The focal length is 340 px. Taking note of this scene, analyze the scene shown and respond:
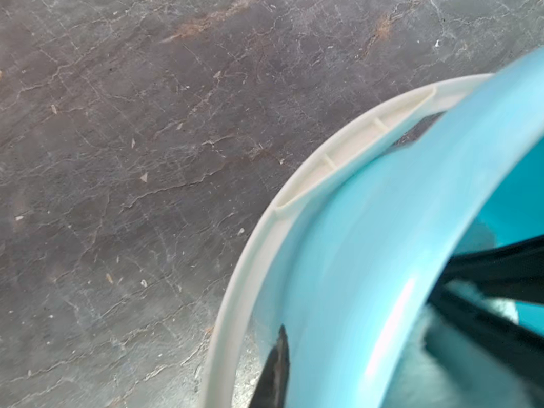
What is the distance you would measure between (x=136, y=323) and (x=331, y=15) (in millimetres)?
269

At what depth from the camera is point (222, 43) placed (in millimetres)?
269

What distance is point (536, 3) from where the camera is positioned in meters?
0.320

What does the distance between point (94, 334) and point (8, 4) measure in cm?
21.8

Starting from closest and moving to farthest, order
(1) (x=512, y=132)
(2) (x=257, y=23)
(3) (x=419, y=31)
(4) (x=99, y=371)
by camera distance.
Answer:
(1) (x=512, y=132) → (4) (x=99, y=371) → (2) (x=257, y=23) → (3) (x=419, y=31)

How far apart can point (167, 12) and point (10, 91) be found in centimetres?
11.7

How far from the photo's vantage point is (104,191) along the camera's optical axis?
250mm

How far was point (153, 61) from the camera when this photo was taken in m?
0.261

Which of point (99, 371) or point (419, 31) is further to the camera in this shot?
point (419, 31)

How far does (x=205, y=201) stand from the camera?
10.14 inches

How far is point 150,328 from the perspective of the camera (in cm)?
24.7

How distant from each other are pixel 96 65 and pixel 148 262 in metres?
0.136

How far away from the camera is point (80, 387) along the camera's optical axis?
0.783ft

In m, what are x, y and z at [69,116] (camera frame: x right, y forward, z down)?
(-0.136, 0.251, -0.057)

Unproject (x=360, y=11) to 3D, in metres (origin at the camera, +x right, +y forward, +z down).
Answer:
(0.079, 0.289, -0.161)

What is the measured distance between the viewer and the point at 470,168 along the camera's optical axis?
0.057 metres

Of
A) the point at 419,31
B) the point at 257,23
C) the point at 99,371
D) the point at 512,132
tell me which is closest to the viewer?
the point at 512,132

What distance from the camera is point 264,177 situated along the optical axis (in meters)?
0.264

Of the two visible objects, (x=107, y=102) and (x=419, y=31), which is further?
(x=419, y=31)

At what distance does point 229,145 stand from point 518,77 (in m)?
0.219

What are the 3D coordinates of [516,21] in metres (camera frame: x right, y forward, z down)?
(0.251, 0.314, -0.175)

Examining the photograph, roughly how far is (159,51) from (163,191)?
0.100 metres
